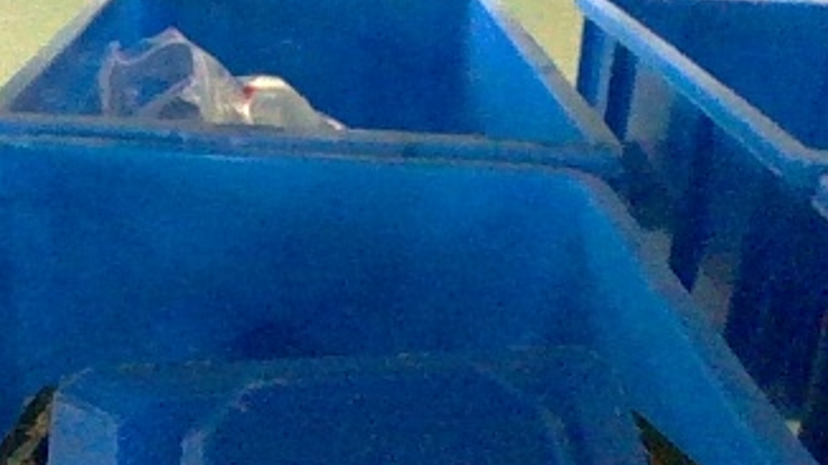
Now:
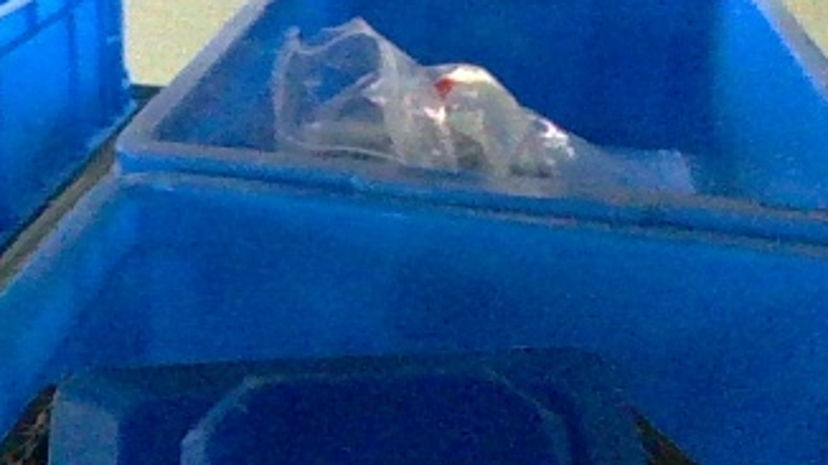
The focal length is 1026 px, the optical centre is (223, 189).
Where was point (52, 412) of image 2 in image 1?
on the gripper
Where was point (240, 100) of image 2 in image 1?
[70, 103]
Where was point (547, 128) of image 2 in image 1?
[335, 125]
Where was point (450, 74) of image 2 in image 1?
[252, 83]
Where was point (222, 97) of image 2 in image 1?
[59, 90]
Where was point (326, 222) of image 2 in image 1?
[158, 168]
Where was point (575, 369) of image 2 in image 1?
on the gripper
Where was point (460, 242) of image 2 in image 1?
[267, 179]
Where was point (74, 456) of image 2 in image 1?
on the gripper
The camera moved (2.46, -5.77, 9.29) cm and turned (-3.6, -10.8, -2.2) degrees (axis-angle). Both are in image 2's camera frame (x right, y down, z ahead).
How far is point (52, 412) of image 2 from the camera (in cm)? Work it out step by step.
Same point in image 1: it moves with the camera, so can't triangulate
Estimated depth ~ 7.9 cm
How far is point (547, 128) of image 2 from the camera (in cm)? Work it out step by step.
Same point in image 1: (335, 125)
Lens distortion: small
Without the rotation = (335, 125) rotated by (3.6, 10.8, 2.2) degrees = (542, 64)
Shift in y = 64 - 128 = -64 px
Pixels from centre = 64 - 189 = -125 px
Depth = (focal length * move down - pixels from centre * move ahead) / shift = (1026 * (-5.77) - (-125) * 9.29) / (-64) = (-5920.02 - (-1161.25)) / (-64) = -4758.77 / (-64) = 74.4 cm
